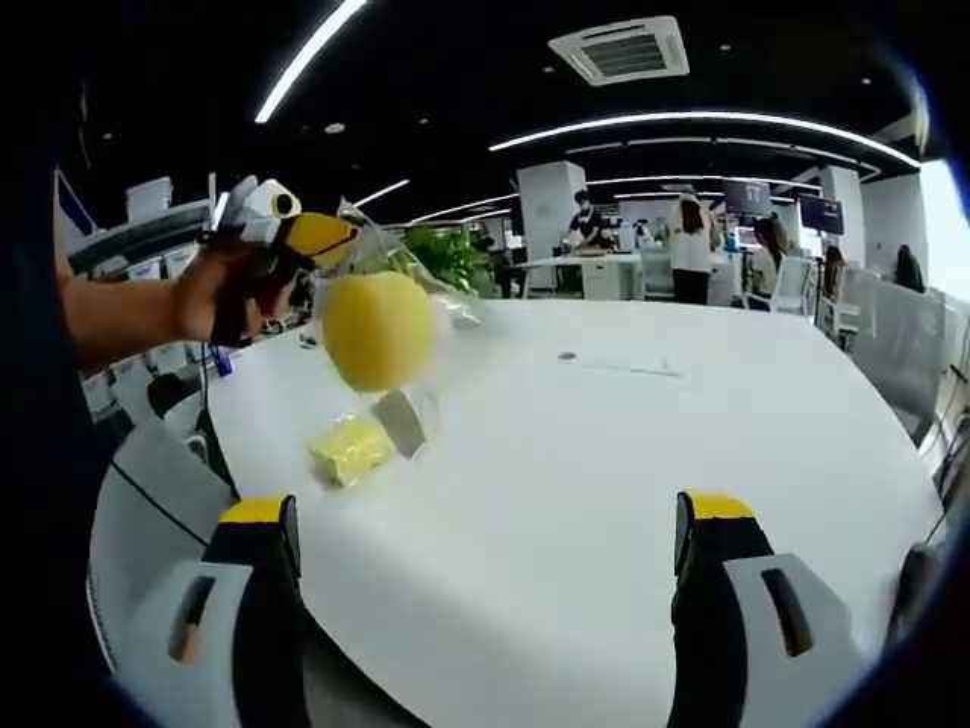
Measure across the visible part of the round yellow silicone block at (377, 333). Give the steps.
Real size: about 6.6 cm
Opposite edges: (377, 273), (377, 392)
Size in pixels = 392 - 273 = 119 px
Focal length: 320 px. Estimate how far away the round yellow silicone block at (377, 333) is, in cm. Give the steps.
Distance from the camera = focal length * real size / size in pixels = 320 * 6.6 / 119 = 17.7 cm
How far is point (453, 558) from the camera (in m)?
0.23
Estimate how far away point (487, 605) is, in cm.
18.6
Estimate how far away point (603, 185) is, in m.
5.52
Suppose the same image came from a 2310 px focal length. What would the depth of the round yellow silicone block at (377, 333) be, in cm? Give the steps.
Distance from the camera = focal length * real size / size in pixels = 2310 * 6.6 / 119 = 128.1 cm
